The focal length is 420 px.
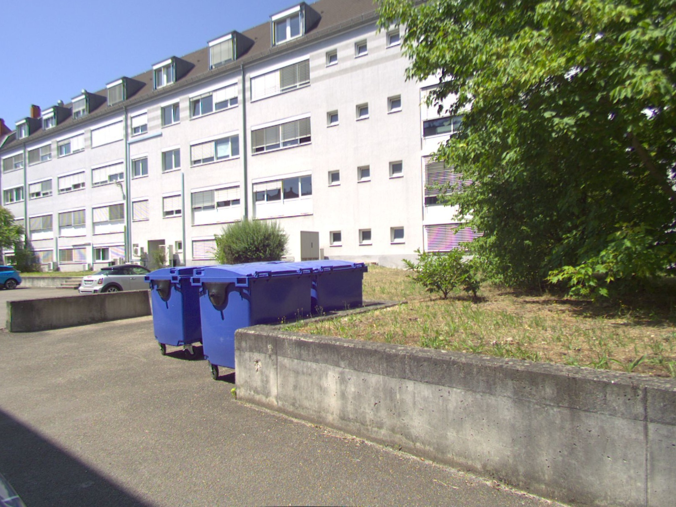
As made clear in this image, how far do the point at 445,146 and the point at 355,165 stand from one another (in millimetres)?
15876

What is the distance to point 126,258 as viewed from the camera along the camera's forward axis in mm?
30377

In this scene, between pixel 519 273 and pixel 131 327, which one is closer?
pixel 519 273

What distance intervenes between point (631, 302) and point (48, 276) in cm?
3632

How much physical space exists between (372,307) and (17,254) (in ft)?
133

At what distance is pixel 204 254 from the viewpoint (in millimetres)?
26599

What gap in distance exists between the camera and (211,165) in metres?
26.1

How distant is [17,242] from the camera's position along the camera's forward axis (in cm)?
3511

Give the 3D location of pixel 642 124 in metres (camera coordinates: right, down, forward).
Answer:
(2.62, -1.09, 3.82)

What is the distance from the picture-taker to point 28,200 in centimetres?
3781

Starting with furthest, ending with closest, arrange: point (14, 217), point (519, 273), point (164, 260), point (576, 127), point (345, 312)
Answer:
point (14, 217) > point (164, 260) > point (519, 273) > point (345, 312) > point (576, 127)

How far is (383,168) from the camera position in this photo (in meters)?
20.5

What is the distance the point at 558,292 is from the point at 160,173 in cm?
2731

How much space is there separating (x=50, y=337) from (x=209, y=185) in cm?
1930

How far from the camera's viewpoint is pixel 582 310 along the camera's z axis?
16.4 feet

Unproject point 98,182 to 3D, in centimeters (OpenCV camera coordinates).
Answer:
(-1906, -550, 3231)

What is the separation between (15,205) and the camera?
1535 inches

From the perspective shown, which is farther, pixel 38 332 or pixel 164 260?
pixel 164 260

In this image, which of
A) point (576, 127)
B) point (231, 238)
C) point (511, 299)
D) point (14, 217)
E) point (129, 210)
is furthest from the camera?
point (14, 217)

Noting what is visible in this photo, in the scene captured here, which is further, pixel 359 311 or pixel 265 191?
pixel 265 191

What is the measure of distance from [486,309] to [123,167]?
105 feet

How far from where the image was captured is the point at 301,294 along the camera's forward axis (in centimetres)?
507

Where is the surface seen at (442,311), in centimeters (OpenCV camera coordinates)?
(129, 69, 532)
